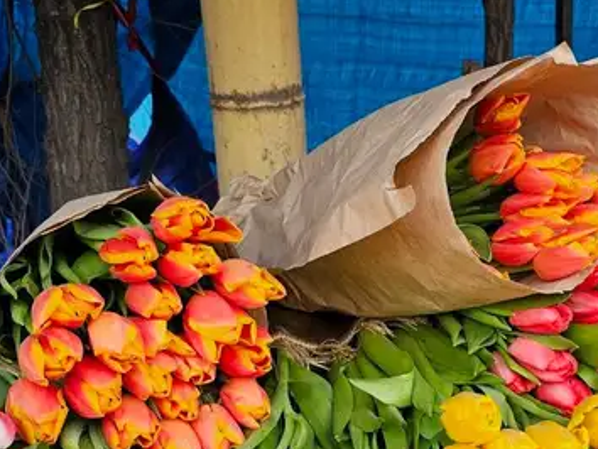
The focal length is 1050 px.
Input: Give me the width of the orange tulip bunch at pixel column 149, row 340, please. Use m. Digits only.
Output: 0.210
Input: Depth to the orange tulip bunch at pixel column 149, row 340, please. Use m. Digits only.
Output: 0.766
